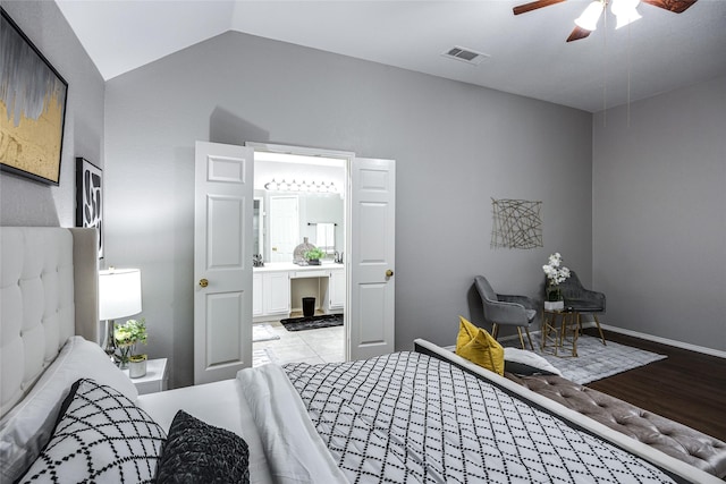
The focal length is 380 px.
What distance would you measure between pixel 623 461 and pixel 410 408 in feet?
2.29

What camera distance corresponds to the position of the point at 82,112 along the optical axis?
220 cm

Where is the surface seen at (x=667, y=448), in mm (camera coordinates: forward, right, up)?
(1604, 1299, -881)

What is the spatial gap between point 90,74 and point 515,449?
9.94ft

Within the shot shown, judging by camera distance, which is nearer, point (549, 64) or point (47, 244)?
point (47, 244)

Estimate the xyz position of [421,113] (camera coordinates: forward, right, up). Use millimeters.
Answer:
(4078, 634, 1391)

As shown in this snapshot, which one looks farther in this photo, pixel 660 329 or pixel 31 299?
pixel 660 329

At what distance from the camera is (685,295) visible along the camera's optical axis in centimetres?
438

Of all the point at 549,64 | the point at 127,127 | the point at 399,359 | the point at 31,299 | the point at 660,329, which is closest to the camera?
the point at 31,299

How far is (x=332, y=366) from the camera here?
1.98 meters

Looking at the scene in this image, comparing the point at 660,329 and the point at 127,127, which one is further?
the point at 660,329

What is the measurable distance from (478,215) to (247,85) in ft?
9.36

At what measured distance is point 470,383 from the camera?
1738 mm

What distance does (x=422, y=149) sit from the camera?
4.09 metres

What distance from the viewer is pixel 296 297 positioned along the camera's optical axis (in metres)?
6.00

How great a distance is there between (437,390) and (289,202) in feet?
15.4

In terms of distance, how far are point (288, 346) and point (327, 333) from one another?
0.70m

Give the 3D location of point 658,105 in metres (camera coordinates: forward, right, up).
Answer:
(4.62, 3.63, 1.67)

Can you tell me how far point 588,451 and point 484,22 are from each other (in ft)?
9.97

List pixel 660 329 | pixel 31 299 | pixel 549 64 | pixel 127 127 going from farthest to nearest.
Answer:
pixel 660 329 > pixel 549 64 > pixel 127 127 > pixel 31 299

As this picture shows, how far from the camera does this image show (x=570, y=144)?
16.8 ft

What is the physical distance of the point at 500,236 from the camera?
4.63 meters

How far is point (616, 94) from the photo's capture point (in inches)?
183
